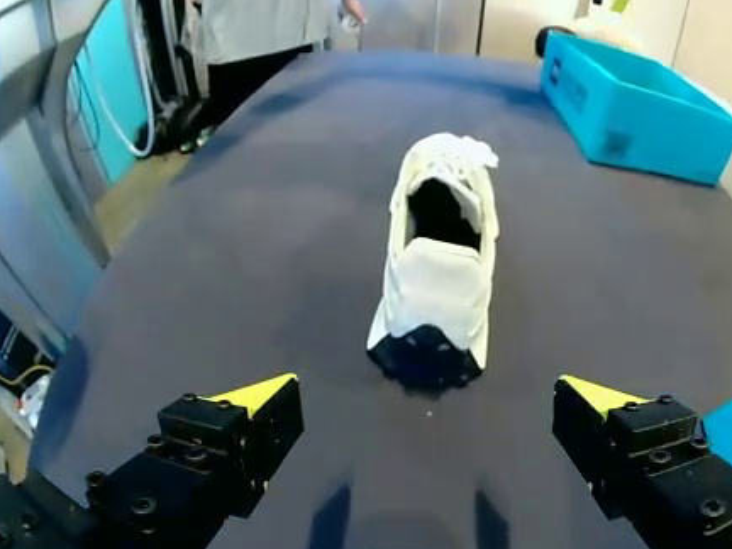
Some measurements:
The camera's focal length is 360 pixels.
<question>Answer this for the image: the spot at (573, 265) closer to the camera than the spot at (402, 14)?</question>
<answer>Yes.</answer>
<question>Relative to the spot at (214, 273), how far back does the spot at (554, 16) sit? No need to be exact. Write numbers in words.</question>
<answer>Forty-five inches.</answer>
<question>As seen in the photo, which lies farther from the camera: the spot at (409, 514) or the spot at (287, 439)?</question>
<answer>The spot at (409, 514).</answer>
